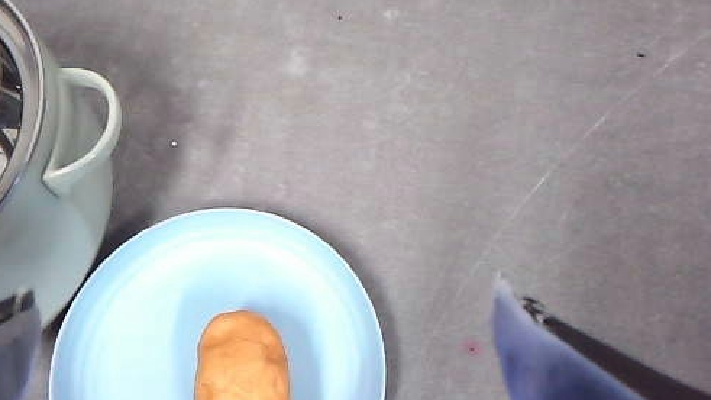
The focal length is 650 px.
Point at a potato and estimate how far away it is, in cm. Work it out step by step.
Pixel: (241, 380)
Opposite edges: (194, 398), (288, 398)
Apparent span = 288 - 194 = 94 px
Actual span: about 5.1 cm
Depth = focal length * actual span / apparent span = 650 * 5.1 / 94 = 35.3 cm
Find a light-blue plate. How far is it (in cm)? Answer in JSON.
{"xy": [125, 357], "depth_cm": 41.4}
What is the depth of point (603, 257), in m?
0.420
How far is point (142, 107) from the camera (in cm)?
50.3
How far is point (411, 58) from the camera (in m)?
0.501
